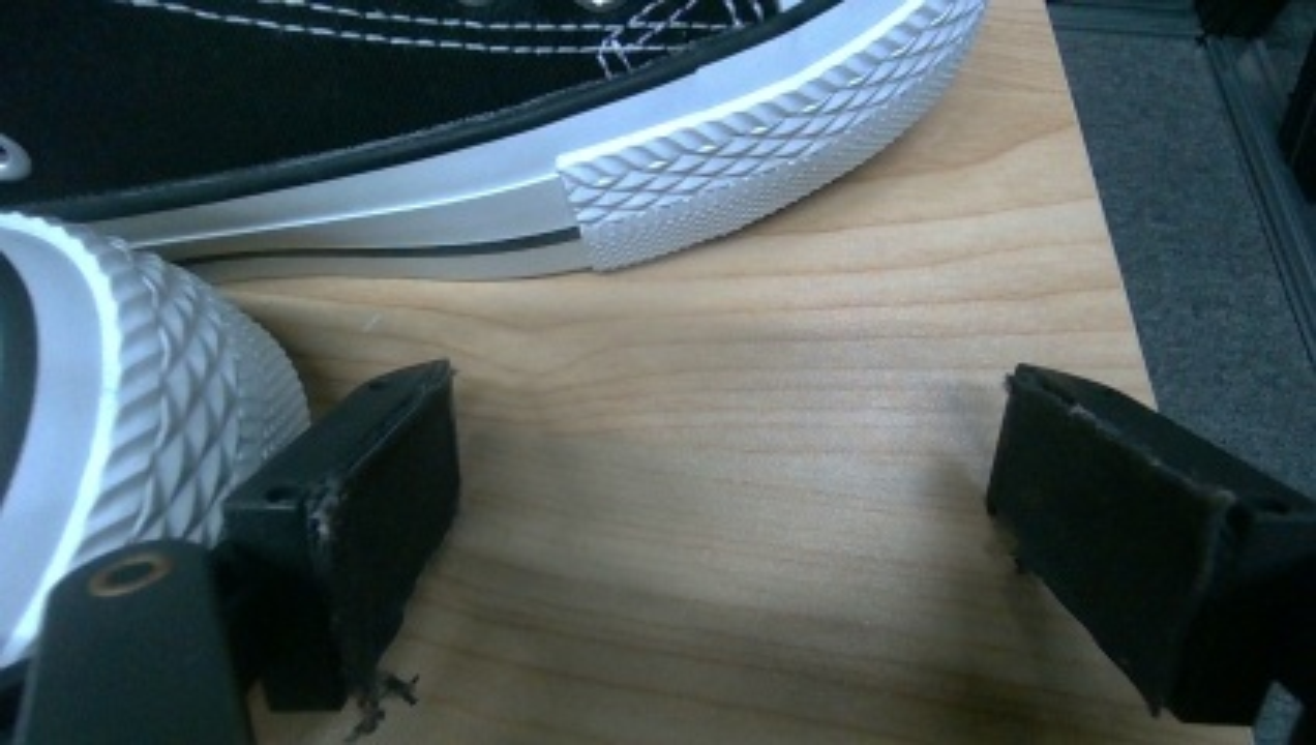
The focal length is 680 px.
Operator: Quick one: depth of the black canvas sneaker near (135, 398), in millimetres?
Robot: 66 millimeters.
